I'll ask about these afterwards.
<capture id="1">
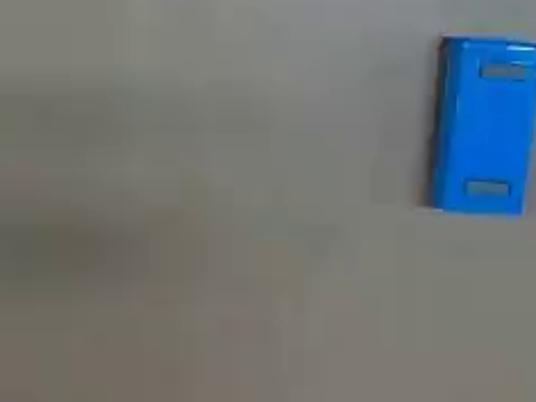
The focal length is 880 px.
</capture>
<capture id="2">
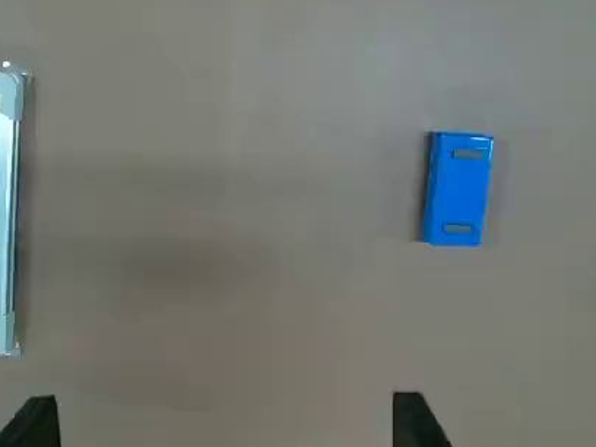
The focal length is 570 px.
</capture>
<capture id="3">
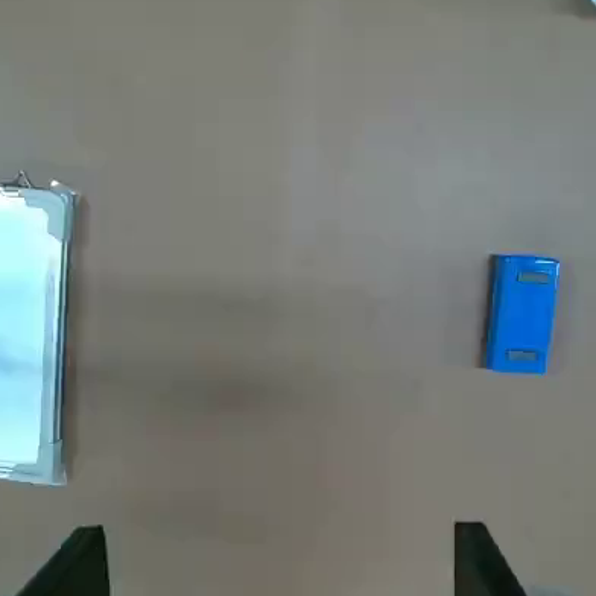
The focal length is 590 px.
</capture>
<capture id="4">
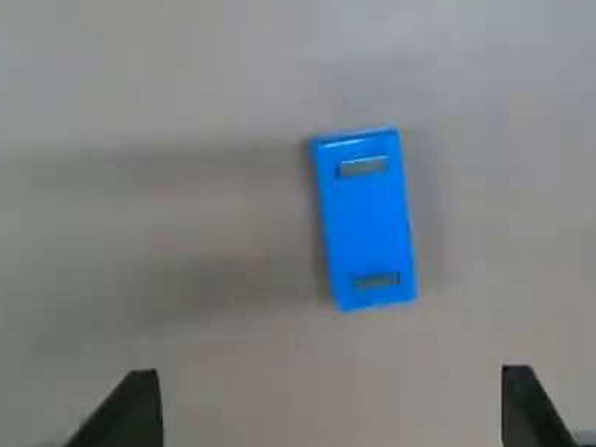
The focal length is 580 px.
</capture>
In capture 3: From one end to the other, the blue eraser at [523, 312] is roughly 4.4 inches.
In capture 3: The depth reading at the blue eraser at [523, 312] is 21.2 inches.
